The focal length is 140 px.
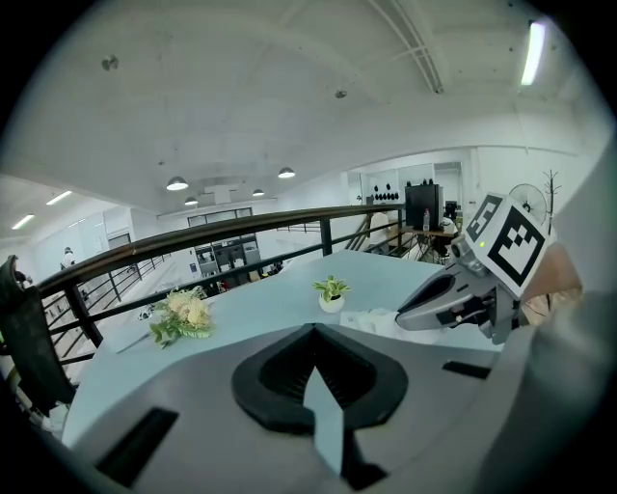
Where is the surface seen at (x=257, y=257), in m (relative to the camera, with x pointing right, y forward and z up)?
(-2.684, 7.077, -0.344)

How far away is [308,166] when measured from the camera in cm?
445.5

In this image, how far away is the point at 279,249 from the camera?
627.9 cm

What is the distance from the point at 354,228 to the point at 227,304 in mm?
3345

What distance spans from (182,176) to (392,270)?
601.8 cm

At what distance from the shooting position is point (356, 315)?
0.859 feet

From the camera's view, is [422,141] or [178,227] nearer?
[422,141]

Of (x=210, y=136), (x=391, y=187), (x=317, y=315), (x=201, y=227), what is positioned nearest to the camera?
(x=317, y=315)

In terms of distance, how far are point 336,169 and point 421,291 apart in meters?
4.43

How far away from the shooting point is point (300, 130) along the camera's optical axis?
331.6 cm

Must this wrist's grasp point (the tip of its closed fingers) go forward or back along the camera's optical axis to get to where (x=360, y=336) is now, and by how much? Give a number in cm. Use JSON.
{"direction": "back", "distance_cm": 2.7}

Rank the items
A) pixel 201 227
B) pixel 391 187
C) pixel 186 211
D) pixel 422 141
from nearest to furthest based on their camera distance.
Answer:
pixel 201 227
pixel 422 141
pixel 391 187
pixel 186 211

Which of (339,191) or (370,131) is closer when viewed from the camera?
(370,131)

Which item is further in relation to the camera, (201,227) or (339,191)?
(339,191)

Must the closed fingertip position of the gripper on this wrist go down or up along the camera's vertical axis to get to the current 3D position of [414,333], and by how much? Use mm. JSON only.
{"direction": "down", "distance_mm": 50}

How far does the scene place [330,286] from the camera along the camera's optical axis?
324 mm

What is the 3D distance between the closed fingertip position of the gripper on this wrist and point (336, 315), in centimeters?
24.3

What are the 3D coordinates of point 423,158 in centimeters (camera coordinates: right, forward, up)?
(317.0, 308.7, 258.8)

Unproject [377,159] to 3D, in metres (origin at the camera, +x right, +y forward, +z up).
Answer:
(1.570, 2.951, 2.154)

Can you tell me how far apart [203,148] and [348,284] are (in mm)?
4760

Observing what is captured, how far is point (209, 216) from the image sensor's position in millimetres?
5435

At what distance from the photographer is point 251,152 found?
3822 mm

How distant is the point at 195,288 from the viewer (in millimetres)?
396

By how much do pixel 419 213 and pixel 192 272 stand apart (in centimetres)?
753.3

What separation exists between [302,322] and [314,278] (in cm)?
23.9

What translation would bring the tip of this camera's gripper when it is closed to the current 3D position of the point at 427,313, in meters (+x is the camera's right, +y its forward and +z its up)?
(0.119, 0.017, -0.015)

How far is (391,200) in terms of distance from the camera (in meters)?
4.39
